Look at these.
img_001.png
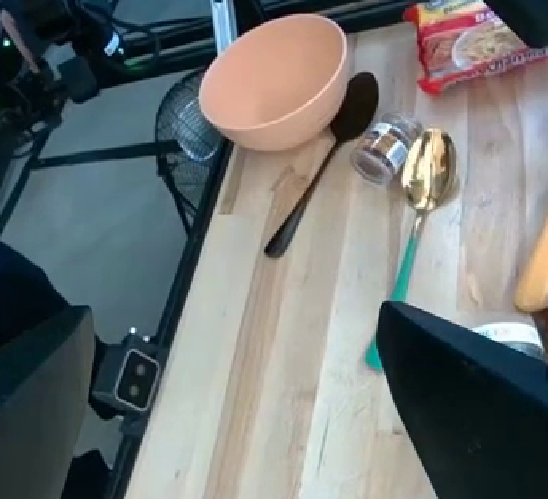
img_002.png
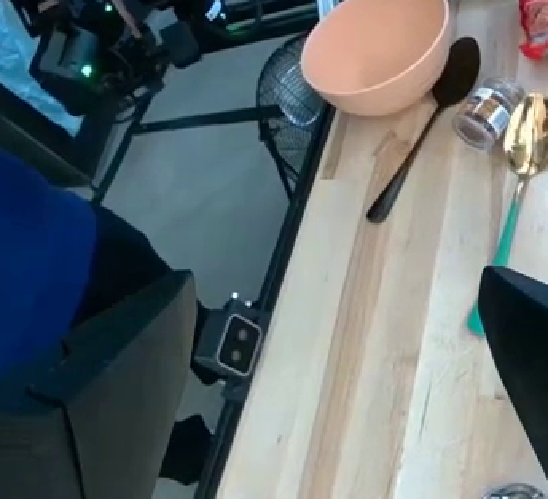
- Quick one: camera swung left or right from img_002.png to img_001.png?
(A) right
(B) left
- A
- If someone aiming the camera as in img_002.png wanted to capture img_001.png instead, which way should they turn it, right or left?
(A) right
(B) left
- A
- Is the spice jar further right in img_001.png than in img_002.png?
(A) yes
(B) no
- B
